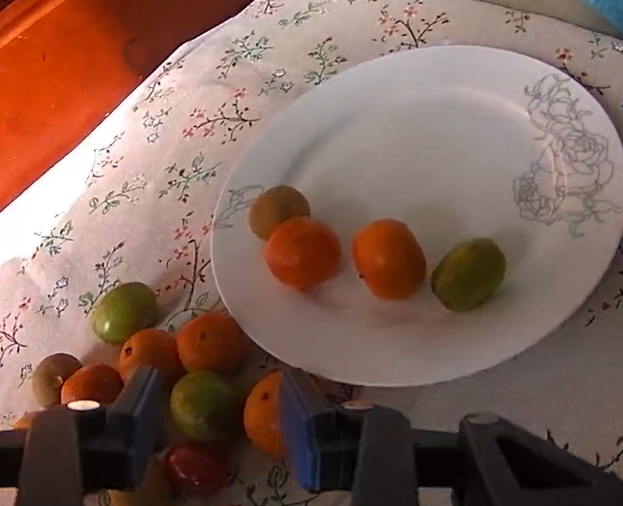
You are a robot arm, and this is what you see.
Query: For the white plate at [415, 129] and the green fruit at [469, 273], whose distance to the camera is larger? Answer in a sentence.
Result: Measured from the camera, the farther of the white plate at [415, 129] and the green fruit at [469, 273] is the white plate.
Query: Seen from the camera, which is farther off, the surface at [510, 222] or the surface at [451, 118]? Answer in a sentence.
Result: Between the surface at [510, 222] and the surface at [451, 118], the greater distance from the camera belongs to the surface at [451, 118].
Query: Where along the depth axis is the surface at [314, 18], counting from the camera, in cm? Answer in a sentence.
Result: The distance from the camera to the surface at [314, 18] comes out to 41.0 centimeters.
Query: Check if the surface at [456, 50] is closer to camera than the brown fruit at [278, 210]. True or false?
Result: False.
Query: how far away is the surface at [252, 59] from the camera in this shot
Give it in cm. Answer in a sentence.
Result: The distance between the lens and the surface at [252, 59] is 40.9 centimeters.
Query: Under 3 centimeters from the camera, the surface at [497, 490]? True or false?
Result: False.
